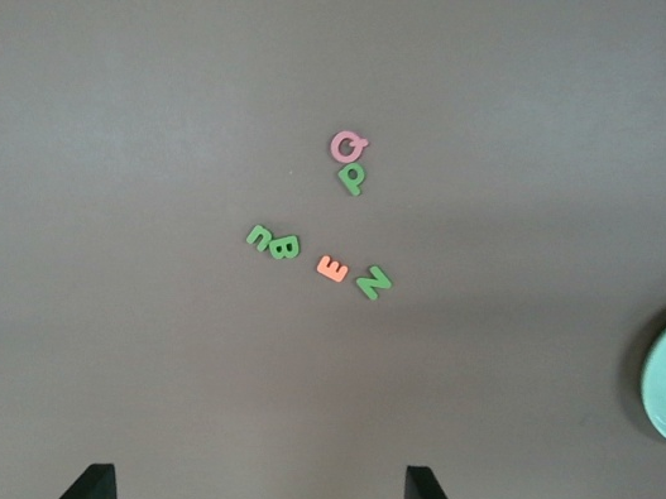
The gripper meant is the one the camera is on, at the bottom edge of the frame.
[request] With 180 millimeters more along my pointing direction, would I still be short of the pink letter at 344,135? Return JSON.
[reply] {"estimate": true}
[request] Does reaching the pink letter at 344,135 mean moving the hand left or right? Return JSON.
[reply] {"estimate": "right"}
